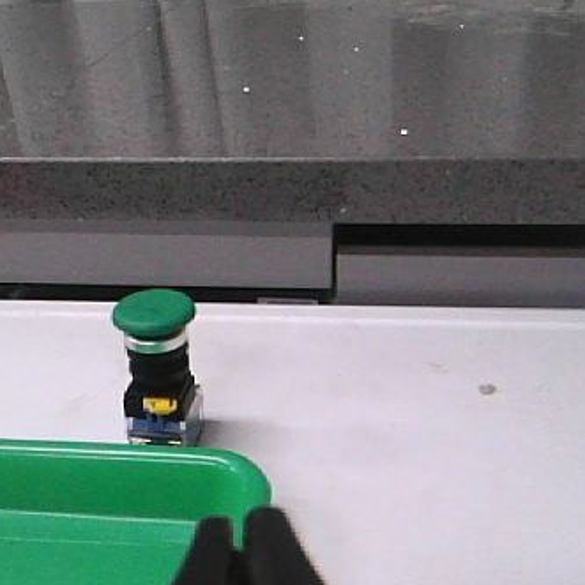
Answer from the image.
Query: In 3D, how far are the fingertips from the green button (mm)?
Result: 278 mm
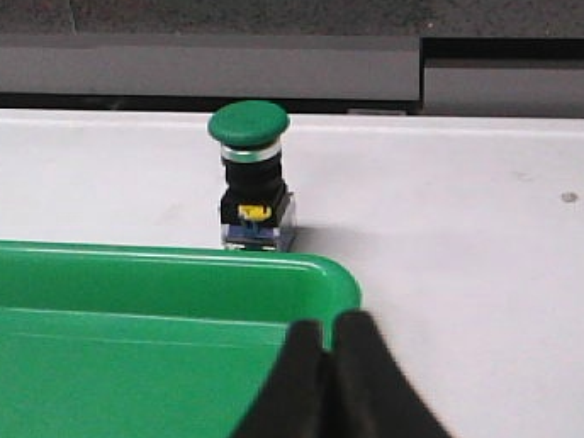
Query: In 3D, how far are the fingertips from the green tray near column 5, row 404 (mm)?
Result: 274 mm
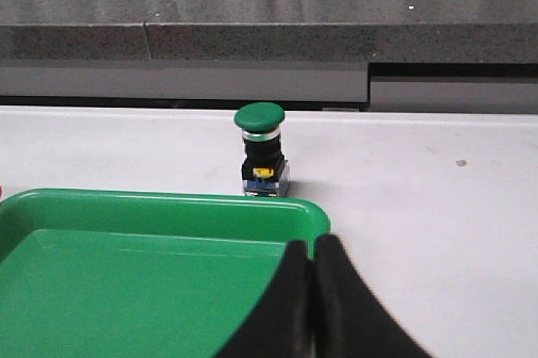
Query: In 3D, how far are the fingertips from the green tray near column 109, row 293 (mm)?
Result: 274 mm
